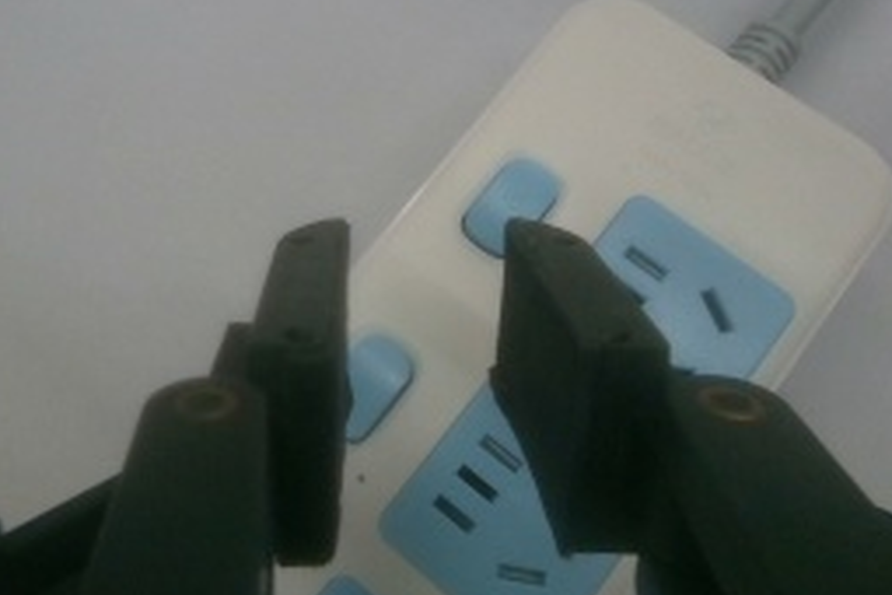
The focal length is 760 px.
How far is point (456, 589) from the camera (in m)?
0.13
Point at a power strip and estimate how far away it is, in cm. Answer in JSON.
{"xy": [634, 145], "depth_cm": 14.3}
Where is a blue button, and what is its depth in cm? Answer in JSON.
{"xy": [522, 190], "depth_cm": 14.2}
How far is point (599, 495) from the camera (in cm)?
7.5
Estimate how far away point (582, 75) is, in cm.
14.9
